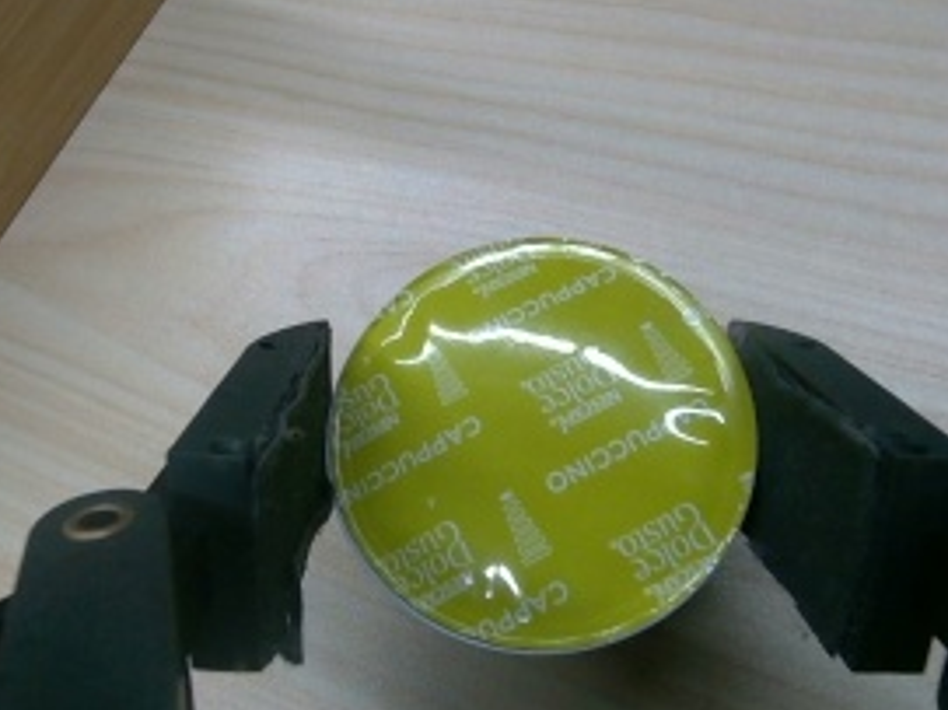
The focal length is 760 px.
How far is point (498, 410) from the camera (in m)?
0.080
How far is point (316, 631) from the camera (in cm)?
12.1
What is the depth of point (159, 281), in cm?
15.8
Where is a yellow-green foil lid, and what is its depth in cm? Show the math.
Location: (540, 456)
Opposite edges: (397, 299), (691, 593)
Size in the image = √((691 - 397)² + (593 - 299)²) = 416 px
Physical size ≈ 4.4 cm
Distance from the camera = focal length × physical size / size in the image = 760 × 4.4 / 416 = 8.0 cm
